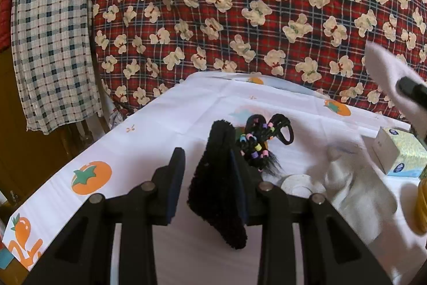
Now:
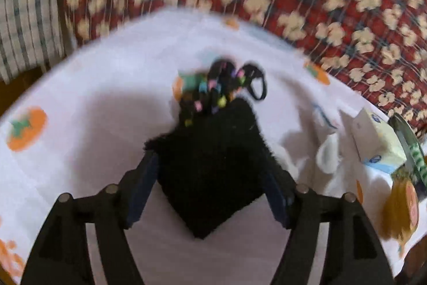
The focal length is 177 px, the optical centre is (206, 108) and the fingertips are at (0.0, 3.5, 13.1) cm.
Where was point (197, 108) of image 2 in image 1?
[242, 154]
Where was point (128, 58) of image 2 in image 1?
[173, 121]
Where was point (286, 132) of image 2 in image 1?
[313, 164]
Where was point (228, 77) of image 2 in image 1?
[261, 130]
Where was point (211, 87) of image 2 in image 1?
[251, 139]
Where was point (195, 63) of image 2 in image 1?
[233, 122]
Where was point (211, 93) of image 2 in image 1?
[252, 144]
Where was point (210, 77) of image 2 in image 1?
[247, 131]
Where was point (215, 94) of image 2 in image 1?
[254, 144]
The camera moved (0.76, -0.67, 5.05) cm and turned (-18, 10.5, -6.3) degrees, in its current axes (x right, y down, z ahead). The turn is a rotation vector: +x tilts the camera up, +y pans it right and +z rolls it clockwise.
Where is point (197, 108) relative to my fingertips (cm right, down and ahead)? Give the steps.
In image 1: (242, 154)
Lens distortion: small
Corrected for the turn = (242, 154) rotated by (18, -10.5, 6.3) degrees = (206, 99)
Shift in x = 206 - 197 = 9 px, too small to triangulate
Depth by eye ≈ 15.4 cm
Right of the camera = (x - centre x) × depth / focal length = (197 - 206) × 15.4 / 177 = -0.8 cm
Down from the camera = (y - centre y) × depth / focal length = (108 - 108) × 15.4 / 177 = 0.0 cm
Offset = (right, down, depth) - fingertips = (-0.8, 0.0, 15.4) - (0.0, 3.5, 13.1) = (-0.8, -3.5, 2.3) cm
Would closing now pinch that exact spot? no
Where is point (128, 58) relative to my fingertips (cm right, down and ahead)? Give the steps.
In image 1: (173, 121)
Lens distortion: too large to triangulate
Depth by eye ≈ 23.4 cm
Right of the camera ≈ -11.5 cm
Down from the camera ≈ -7.4 cm
Offset = (right, down, depth) - fingertips = (-11.5, -7.4, 23.4) - (0.0, 3.5, 13.1) = (-11.5, -10.9, 10.3) cm
Would closing now pinch that exact spot? no
